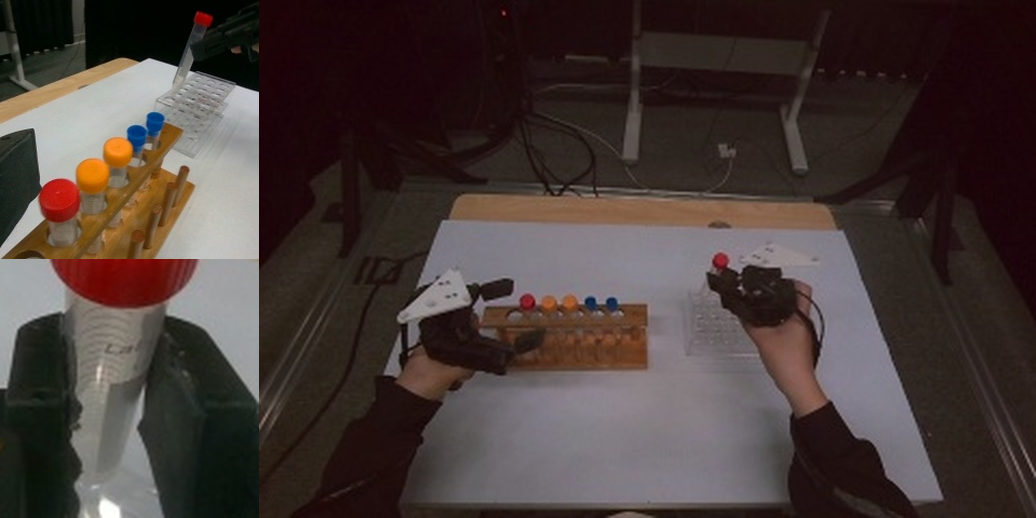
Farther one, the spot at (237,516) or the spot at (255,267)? The spot at (255,267).
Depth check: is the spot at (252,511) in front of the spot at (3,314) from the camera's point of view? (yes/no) yes
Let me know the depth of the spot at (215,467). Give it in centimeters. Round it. That's 8cm.
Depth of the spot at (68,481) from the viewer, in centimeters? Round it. Estimated at 8cm.
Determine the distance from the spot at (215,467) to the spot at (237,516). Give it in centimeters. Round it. Just about 1cm.
